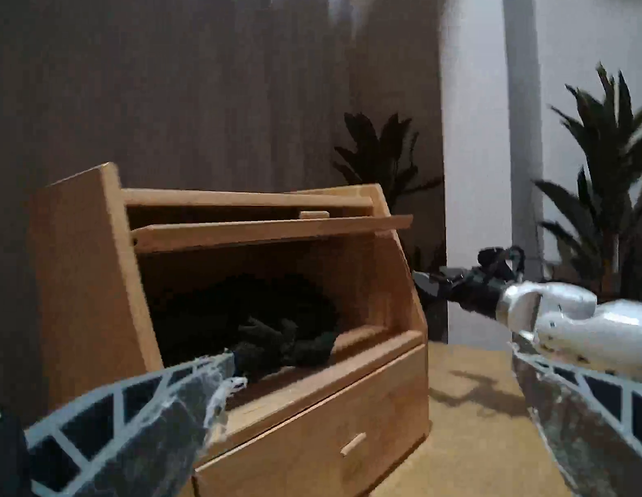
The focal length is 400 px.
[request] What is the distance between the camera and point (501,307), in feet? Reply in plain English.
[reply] It's roughly 2 feet from the lens.
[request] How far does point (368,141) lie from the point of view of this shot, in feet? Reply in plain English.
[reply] Looks like 5 feet.
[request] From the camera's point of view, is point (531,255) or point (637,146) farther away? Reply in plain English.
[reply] Point (531,255) is more distant.
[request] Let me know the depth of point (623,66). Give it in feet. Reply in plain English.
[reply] Point (623,66) sits about 4 feet away.
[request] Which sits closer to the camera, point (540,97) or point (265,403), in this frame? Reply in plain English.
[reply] Point (265,403) is the nearer one.
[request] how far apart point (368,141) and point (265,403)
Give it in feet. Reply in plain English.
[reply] Estimated: 4 feet.
